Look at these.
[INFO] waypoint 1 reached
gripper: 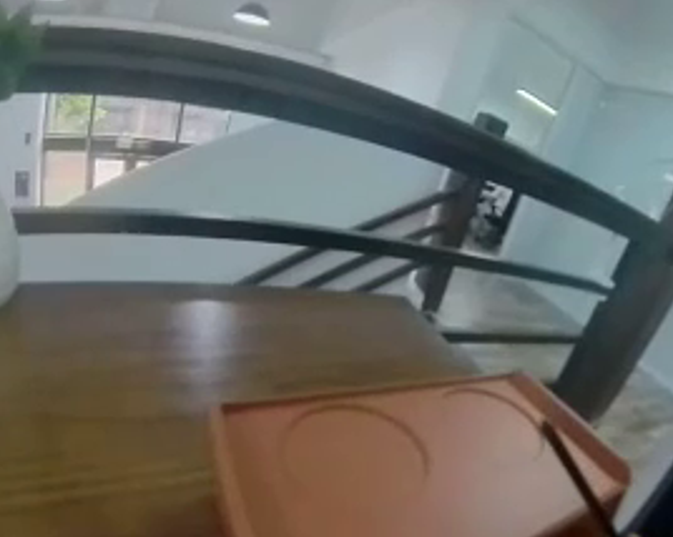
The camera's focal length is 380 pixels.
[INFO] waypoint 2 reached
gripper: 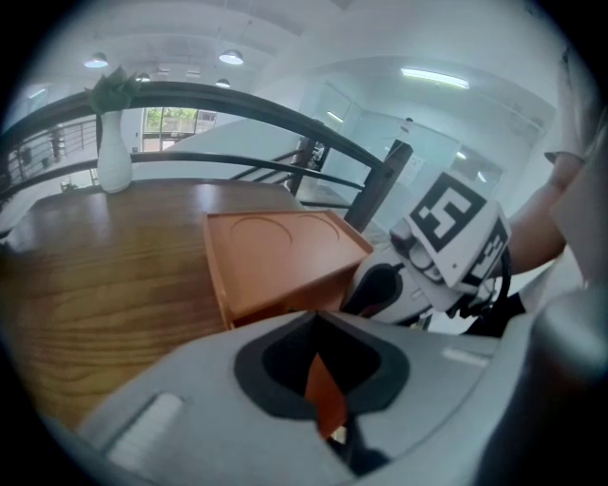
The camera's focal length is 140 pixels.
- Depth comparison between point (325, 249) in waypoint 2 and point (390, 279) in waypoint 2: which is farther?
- I'd go with point (325, 249) in waypoint 2.
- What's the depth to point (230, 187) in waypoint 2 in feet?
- 1.3 feet, roughly.
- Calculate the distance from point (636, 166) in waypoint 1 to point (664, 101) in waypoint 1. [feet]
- Roughly 2.4 feet.
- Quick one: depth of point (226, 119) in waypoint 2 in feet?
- Estimated at 13.6 feet.
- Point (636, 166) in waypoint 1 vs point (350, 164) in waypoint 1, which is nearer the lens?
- Point (350, 164) in waypoint 1, I think.
